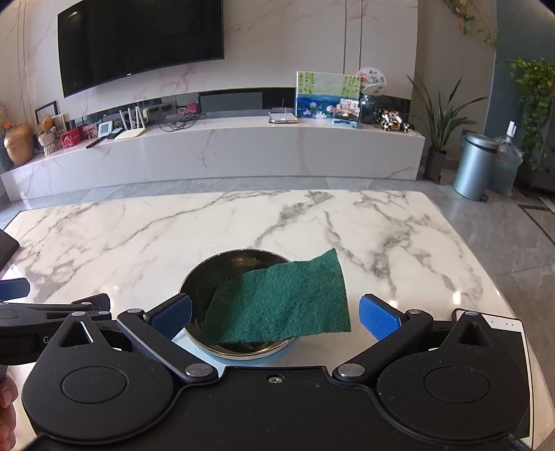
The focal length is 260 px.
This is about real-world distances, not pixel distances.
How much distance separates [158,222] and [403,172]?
5.040 feet

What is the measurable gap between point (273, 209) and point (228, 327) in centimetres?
30.3

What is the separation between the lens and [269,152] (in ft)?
4.757

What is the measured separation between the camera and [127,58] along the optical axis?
1148 mm

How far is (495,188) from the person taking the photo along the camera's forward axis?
58.15 inches

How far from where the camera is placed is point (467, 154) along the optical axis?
1305 millimetres

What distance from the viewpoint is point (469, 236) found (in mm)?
1082

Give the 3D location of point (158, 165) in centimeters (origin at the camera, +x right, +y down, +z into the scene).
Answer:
(-72.7, -42.2, 145.6)

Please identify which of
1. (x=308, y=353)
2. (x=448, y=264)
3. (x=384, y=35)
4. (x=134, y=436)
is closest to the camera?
(x=134, y=436)

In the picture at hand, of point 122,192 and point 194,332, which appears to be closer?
point 194,332

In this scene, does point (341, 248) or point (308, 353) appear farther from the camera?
point (341, 248)

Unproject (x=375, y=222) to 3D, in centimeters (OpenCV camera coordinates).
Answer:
(18.7, -2.1, 46.7)

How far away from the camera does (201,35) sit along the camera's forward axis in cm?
112.5

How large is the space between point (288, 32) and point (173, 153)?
39.84 inches

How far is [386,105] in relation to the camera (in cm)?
145.9

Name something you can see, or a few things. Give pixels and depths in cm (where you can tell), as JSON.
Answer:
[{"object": "white phone", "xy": [503, 326]}, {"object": "metal bin", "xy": [475, 167], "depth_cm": 128.1}, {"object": "shiny metal bowl", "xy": [208, 274], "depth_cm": 28.5}, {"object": "white marble table", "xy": [139, 236], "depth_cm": 43.7}, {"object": "wall TV", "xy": [139, 38], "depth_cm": 108.1}, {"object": "long marble console", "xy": [215, 149], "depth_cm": 142.9}]

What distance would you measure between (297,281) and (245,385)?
0.197 meters

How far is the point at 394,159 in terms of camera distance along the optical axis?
4.805ft
